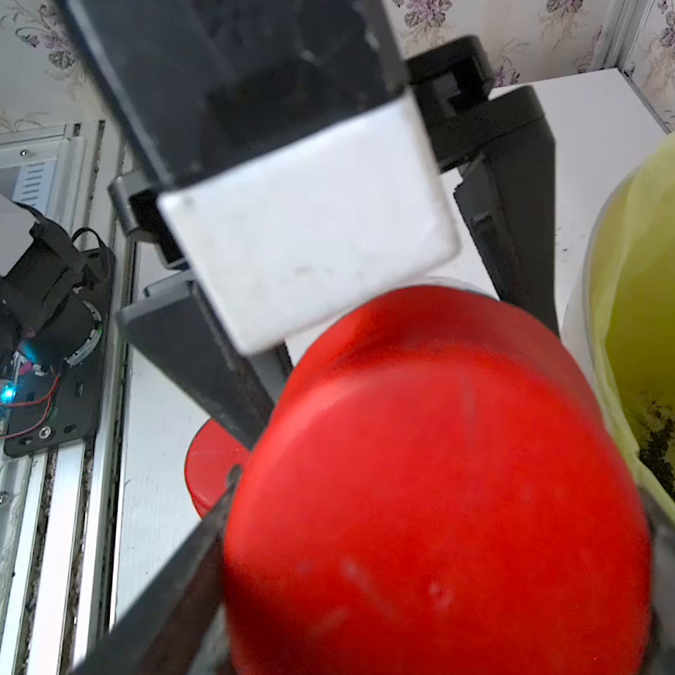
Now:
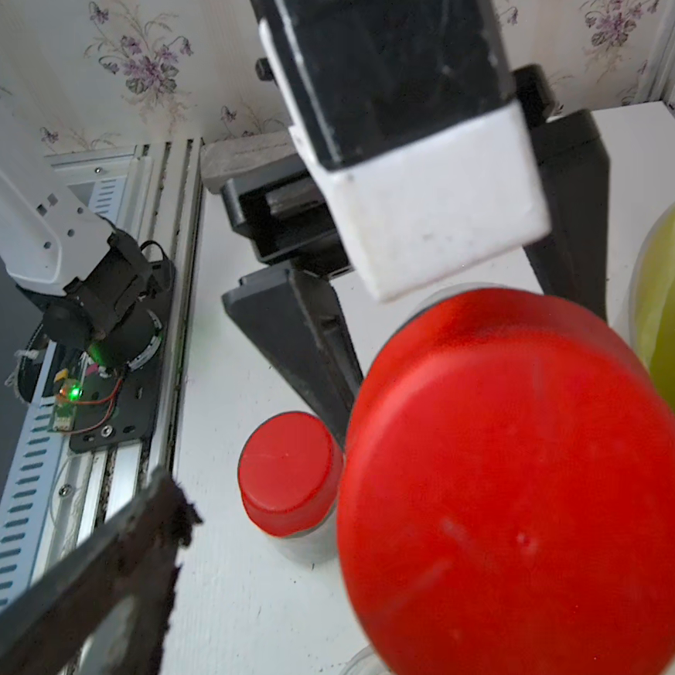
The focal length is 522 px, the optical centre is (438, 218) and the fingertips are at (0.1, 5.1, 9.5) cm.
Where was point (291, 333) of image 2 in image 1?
[201, 352]
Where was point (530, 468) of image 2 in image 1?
[444, 505]
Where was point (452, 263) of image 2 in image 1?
[337, 301]
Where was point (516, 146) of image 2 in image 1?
[411, 150]
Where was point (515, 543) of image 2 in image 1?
[426, 593]
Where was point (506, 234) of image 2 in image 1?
[404, 261]
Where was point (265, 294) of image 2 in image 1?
[166, 310]
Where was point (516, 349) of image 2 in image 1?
[435, 374]
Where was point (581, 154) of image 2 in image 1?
[522, 137]
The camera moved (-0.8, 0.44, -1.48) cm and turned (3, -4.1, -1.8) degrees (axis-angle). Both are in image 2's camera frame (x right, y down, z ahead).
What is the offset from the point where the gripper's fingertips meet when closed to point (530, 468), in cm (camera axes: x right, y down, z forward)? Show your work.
Same point in image 1: (444, 505)
Lens distortion: small
Without the rotation = (444, 505) rotated by (-3, 4.1, 1.8) degrees = (472, 543)
Disparity in y = 543 − 468 = 75 px
Pixels from centre = 543 − 218 = 325 px
Depth = (focal length × move down − pixels from centre × move ahead) / disparity = (522 × 0.44 − 325 × (-1.48)) / 75 = (229.68 − (-481)) / 75 = 710.68 / 75 = 9.5 cm
Right of the camera ≈ 1.7 cm
Down from the camera ≈ 4.2 cm
From the fingertips = (right, down, depth) − fingertips = (1.7, 4.2, 9.5) − (0.1, 5.1, 9.5) = (1.6, -0.9, 0.0) cm
Would the fingertips close on that exact spot? yes
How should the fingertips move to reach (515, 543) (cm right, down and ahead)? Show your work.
Same point in image 1: (426, 593)
Lens distortion: small
Without the rotation = (426, 593) rotated by (-3, 4.1, 1.8) degrees = (451, 636)
Disparity in y = 636 − 543 = 93 px
Pixels from centre = 636 − 218 = 418 px
Depth = (focal length × move down − pixels from centre × move ahead) / disparity = (522 × 0.44 − 418 × (-1.48)) / 93 = (229.68 − (-618.64)) / 93 = 848.32 / 93 = 9.1 cm
Right of the camera ≈ 1.3 cm
Down from the camera ≈ 5.3 cm
From the fingertips = (right, down, depth) − fingertips = (1.3, 5.3, 9.1) − (0.1, 5.1, 9.5) = (1.2, 0.2, -0.4) cm
Would the fingertips close on that exact spot? yes
